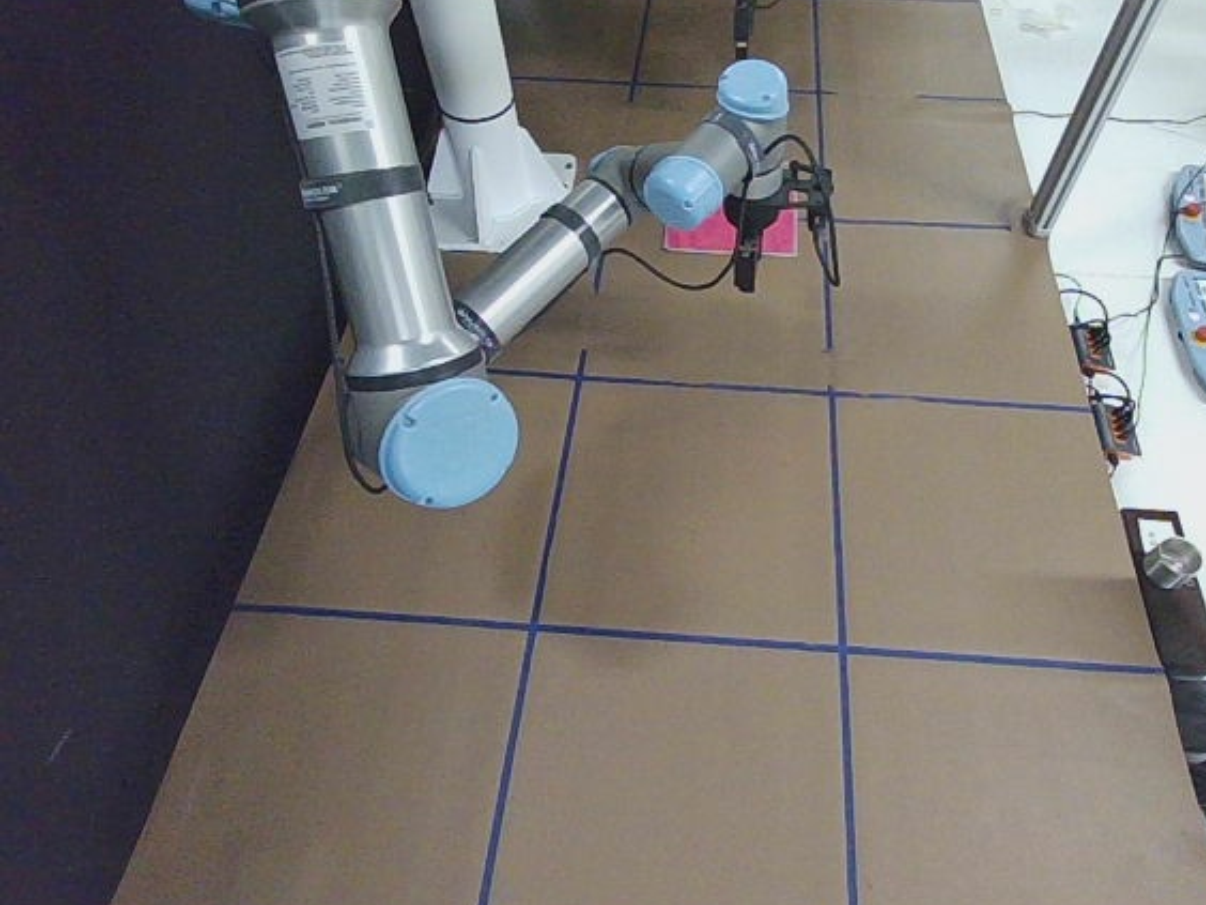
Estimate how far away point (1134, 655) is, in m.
1.000
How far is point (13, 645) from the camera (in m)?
0.797
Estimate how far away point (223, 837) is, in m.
0.886
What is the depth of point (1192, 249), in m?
1.534
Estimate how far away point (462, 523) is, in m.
1.104
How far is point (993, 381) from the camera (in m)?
1.249
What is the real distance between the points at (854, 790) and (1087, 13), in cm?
206.3
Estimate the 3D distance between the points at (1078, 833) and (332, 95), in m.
1.042
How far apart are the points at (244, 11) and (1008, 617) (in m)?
1.035
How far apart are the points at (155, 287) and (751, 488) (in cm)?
80.1
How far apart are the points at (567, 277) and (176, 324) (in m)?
0.524
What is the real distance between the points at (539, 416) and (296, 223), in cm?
52.1
